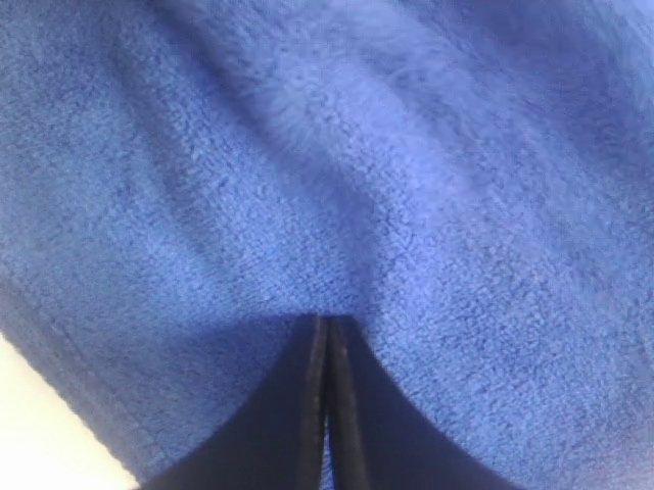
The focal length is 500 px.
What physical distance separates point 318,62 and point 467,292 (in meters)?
0.060

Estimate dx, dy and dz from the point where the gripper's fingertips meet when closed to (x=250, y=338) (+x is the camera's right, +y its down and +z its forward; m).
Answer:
(-0.016, -0.006, -0.007)

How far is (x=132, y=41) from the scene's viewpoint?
10.3cm

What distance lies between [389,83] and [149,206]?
2.28 inches

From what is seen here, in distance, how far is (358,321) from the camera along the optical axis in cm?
11.3

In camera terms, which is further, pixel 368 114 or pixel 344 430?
pixel 368 114

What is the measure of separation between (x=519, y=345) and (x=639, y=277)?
0.030 meters

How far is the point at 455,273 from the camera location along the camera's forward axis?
11.3 centimetres

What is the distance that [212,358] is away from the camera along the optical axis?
11.4 cm

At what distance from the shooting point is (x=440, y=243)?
4.40 inches

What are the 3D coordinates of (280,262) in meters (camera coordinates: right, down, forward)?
(-0.010, 0.009, 0.111)

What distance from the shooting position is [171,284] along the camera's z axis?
0.111m

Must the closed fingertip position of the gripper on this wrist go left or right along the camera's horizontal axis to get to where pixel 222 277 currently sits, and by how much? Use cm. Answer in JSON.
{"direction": "left", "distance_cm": 2.2}

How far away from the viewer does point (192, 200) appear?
0.109m

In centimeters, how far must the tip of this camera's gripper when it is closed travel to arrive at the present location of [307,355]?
2.6

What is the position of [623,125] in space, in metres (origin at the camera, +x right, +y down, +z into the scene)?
(0.063, -0.021, 0.108)

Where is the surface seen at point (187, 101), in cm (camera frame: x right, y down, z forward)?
(-2.9, -2.5, 10.5)

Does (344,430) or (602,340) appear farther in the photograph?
(602,340)

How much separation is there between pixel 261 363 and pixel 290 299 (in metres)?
0.016

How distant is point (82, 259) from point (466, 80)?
0.091 m

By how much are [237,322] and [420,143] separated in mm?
56

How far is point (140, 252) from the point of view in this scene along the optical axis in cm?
11.0

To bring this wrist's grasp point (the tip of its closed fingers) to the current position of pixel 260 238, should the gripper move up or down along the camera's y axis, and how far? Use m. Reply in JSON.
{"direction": "up", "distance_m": 0.029}

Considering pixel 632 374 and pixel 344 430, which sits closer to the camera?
pixel 344 430

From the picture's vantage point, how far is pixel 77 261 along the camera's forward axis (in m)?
0.109
